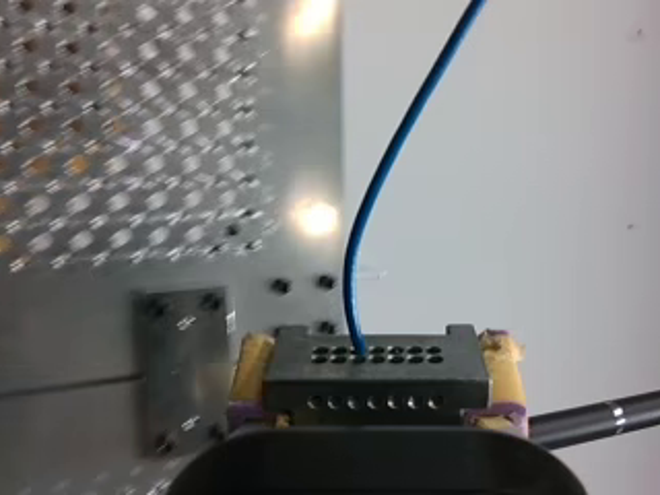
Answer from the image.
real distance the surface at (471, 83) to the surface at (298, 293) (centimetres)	86
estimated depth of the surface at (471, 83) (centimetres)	114
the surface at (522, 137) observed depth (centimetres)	118
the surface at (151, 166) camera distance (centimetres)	36
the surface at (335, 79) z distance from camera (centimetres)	39
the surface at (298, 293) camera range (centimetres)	39
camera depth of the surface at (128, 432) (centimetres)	36
